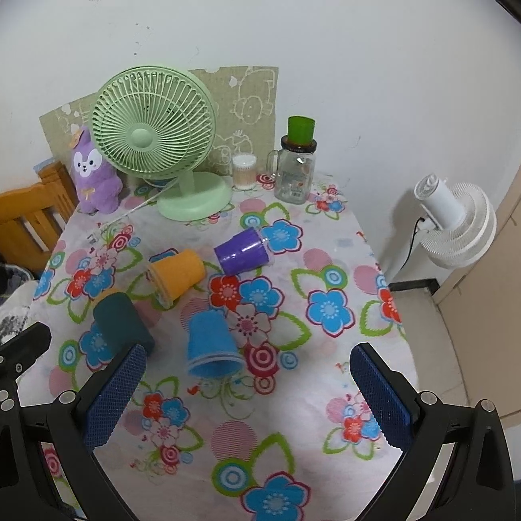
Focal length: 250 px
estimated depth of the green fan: 287 mm.
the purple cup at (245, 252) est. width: 80 mm.
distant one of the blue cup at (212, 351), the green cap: The green cap.
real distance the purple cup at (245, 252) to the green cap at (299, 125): 268 mm.
